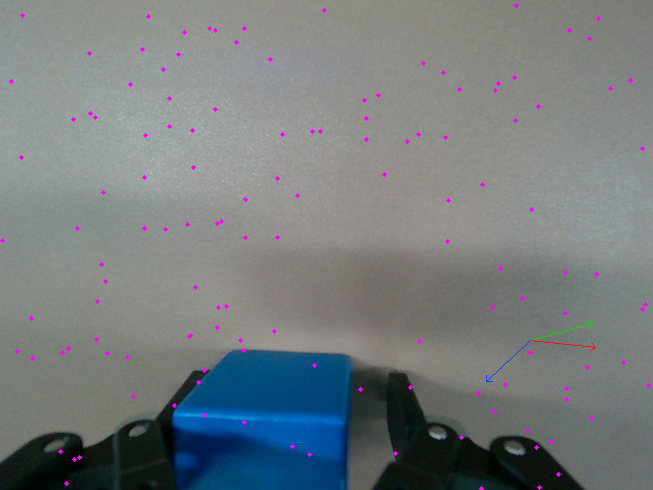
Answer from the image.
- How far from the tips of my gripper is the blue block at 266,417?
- Estimated at 5.3 cm.
